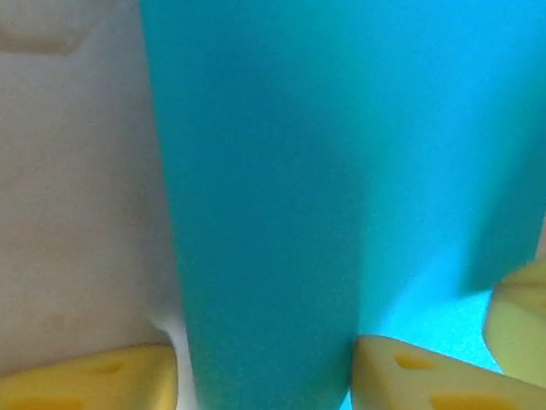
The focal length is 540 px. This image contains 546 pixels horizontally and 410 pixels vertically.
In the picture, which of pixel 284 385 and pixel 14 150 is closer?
pixel 14 150

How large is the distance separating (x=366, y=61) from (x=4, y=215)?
0.06 m

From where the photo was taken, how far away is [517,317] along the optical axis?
0.11 metres

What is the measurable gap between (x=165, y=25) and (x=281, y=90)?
19 millimetres

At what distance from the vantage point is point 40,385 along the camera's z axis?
2.85 inches

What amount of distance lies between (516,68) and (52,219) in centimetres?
8.3

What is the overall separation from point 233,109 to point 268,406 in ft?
0.20

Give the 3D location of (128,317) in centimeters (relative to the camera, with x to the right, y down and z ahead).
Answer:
(-2.2, 1.7, 8.4)

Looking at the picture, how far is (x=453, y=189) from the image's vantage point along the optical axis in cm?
10.4

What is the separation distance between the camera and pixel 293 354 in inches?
3.98

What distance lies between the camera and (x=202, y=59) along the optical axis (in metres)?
0.07

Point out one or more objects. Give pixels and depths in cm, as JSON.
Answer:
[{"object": "paper", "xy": [370, 76], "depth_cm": 8.2}]

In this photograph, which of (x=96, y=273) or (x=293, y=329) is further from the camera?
(x=293, y=329)

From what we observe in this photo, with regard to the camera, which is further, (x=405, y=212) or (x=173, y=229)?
(x=405, y=212)

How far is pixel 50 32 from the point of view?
0.196ft

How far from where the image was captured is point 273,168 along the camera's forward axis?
0.08 metres

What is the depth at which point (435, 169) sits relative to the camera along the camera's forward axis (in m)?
0.10

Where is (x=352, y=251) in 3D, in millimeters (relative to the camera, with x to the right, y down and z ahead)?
(14, 8, 97)
